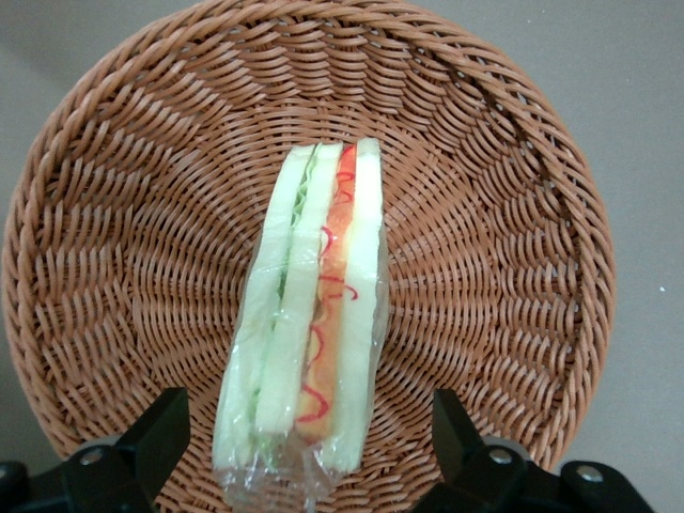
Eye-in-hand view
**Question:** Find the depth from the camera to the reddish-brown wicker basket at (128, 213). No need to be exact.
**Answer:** 9 inches

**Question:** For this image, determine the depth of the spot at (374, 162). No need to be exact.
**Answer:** 7 inches

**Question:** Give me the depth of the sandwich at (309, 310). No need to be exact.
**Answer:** 6 inches

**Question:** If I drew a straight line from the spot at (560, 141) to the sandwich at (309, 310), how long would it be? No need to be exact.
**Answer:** 5 inches

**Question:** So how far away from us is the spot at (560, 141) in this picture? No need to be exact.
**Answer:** 7 inches

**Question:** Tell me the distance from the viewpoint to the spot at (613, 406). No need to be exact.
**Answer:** 10 inches

